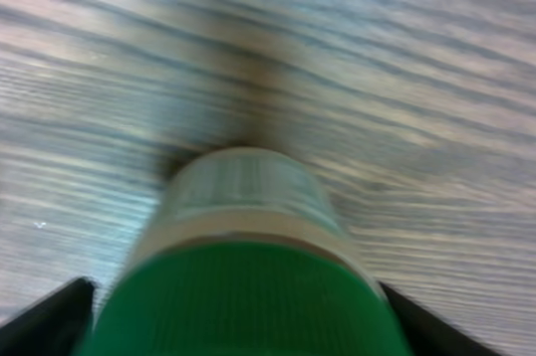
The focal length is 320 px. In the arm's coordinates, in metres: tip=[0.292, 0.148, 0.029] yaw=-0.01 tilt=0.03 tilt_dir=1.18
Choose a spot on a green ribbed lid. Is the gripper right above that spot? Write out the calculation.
Green ribbed lid: at (226, 298)
Spot straight below the gripper: (237, 228)
Offset right in the image ≈ -0.002 m
Offset up in the image ≈ 0.028 m, ignoring height (the point only appears below the landing spot because of the viewpoint)
Image right, in the arm's axes = (cos(yaw), sin(yaw)) = (cos(-0.01), sin(-0.01)) = (1.000, -0.010)
Image up, in the arm's axes = (-sin(yaw), cos(yaw)) = (0.010, 1.000)
Move = offset right × image right + offset up × image up = -0.002 × (1.000, -0.010) + 0.028 × (0.010, 1.000) = (-0.002, 0.028) m
Target = tip + move = (0.292, 0.148) + (-0.002, 0.028) = (0.290, 0.176) m
Distance to move = √((-0.002)² + 0.028²) = 0.028 m
Lined up (within 0.02 m)? 0.028 ≥ 0.02, so no
